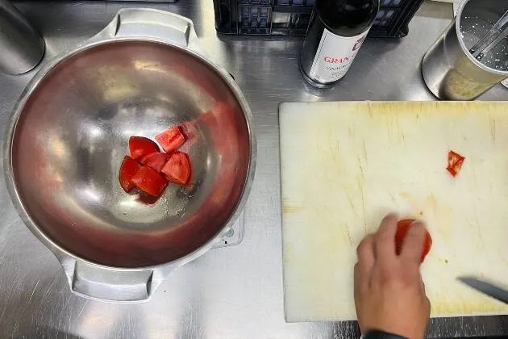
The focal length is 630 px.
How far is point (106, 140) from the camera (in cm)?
81.9
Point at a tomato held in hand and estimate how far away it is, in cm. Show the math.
Position in the image: (402, 234)
Opposite edges: (397, 228), (429, 251)
Apparent size = √((429 − 397)² + (251 − 228)²) = 39 px
True size ≈ 5.0 cm
Depth = focal length × true size / apparent size = 630 × 5.0 / 39 = 80.8 cm
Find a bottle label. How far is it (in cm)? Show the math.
Position in the image: (335, 56)
Opposite edges: (314, 79), (367, 30)
Apparent size = √((367 − 314)² + (79 − 30)²) = 72 px
True size ≈ 8.7 cm
Depth = focal length × true size / apparent size = 630 × 8.7 / 72 = 76.1 cm
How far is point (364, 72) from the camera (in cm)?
87.2
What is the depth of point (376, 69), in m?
0.873
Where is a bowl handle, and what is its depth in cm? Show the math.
Position in the image: (152, 27)
Opposite edges: (110, 23), (195, 32)
Apparent size = √((195 − 110)² + (32 − 23)²) = 85 px
True size ≈ 10.0 cm
Depth = focal length × true size / apparent size = 630 × 10.0 / 85 = 74.1 cm
